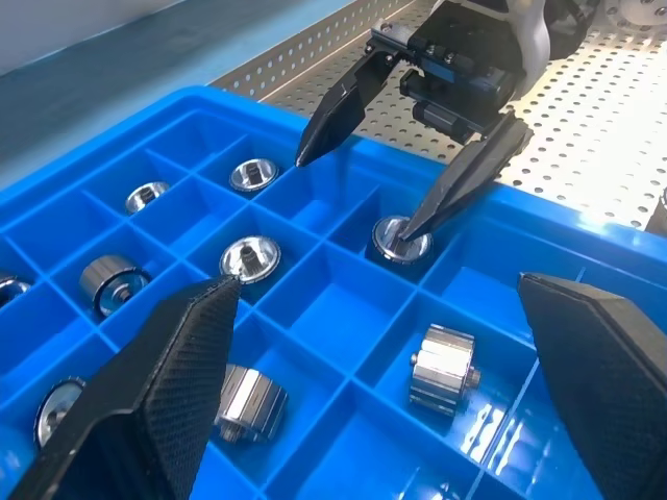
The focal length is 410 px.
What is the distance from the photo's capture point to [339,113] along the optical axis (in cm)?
21.3

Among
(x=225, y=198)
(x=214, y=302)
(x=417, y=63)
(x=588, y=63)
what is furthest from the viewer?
(x=588, y=63)

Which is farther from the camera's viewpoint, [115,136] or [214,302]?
[115,136]

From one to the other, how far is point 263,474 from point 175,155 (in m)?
0.23

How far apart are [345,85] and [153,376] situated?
0.19 metres

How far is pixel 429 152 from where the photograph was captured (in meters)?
0.33

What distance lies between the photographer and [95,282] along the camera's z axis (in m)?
0.22

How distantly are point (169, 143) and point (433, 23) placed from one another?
0.662 ft

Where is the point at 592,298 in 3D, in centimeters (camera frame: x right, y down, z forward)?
(4.9, 0.8, 7.6)

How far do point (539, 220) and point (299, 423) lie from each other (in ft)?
0.47

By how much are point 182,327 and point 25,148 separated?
452 millimetres

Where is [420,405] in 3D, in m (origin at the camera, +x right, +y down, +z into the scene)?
(0.041, 0.069, 0.186)

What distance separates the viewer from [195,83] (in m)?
0.46

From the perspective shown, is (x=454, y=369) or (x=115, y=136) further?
(x=115, y=136)

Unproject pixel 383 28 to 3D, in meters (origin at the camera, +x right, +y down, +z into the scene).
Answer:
(0.026, -0.115, 0.206)

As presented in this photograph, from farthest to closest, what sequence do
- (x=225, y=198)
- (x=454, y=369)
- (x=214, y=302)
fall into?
(x=225, y=198)
(x=454, y=369)
(x=214, y=302)

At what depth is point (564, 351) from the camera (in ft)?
0.27

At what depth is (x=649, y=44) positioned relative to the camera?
16.12 inches

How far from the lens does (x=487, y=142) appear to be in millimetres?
185

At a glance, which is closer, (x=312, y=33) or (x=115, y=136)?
(x=115, y=136)

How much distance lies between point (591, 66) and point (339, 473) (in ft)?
1.44

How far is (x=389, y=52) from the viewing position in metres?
0.21

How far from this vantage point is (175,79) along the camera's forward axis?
0.47m
